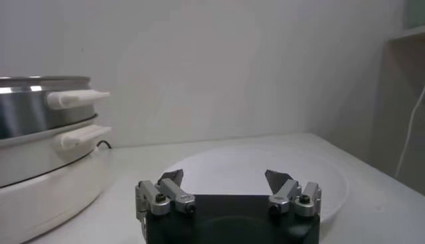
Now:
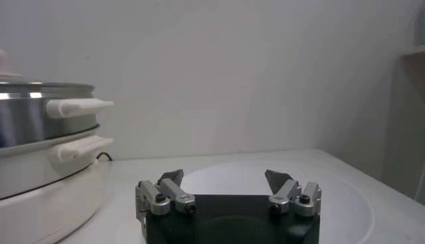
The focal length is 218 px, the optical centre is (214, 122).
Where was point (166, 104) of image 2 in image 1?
[161, 92]
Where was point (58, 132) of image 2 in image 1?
[59, 122]
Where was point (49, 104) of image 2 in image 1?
[49, 96]
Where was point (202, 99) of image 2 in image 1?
[197, 87]
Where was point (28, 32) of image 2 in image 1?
[20, 23]
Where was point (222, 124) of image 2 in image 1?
[216, 111]
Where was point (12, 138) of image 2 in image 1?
[16, 129]
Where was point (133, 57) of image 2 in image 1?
[127, 46]
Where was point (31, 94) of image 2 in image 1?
[32, 87]
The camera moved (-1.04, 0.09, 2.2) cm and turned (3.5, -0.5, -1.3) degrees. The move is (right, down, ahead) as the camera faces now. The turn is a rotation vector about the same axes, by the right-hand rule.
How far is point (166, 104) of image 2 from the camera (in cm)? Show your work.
Match in image 1: (161, 92)
Lens distortion: small
With the camera's turn undone = (161, 92) rotated by (-3.5, 0.5, 1.3) degrees = (164, 104)
Shift in x = 164 − 166 = -2 px, too small to triangulate
Estimated depth ≈ 66.7 cm
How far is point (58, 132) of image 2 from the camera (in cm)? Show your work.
Match in image 1: (59, 122)
Lens distortion: small
With the camera's turn undone = (59, 122) rotated by (-3.5, 0.5, 1.3) degrees = (62, 132)
Shift in x = 62 − 58 = 4 px, too small to triangulate
Estimated depth ≈ 28.9 cm
